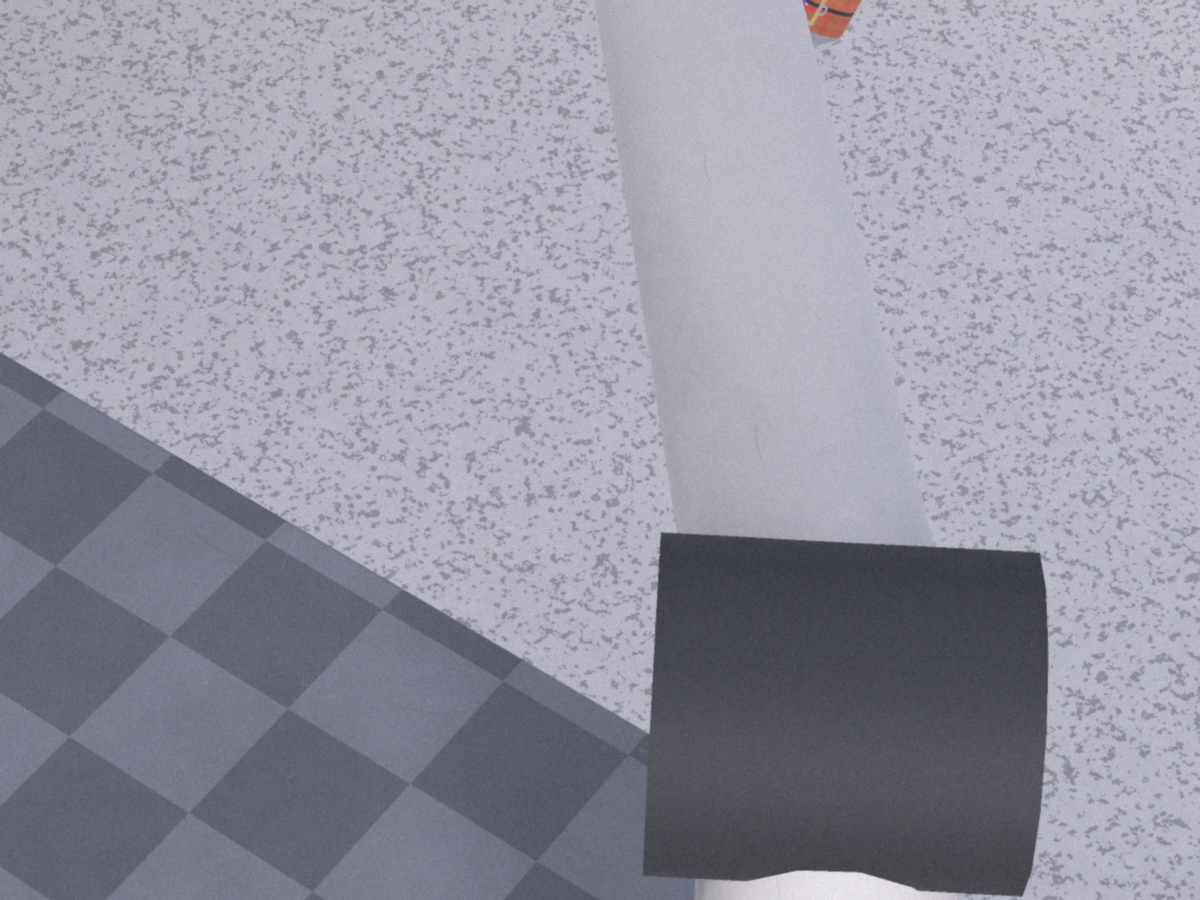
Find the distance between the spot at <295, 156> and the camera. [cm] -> Roughly 188.5 centimetres.
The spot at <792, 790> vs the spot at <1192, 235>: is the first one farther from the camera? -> Nope.
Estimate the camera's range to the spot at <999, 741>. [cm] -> Roughly 52.0 centimetres.
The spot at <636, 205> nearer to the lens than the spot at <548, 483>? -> Yep.
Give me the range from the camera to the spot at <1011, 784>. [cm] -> Roughly 52.1 centimetres.
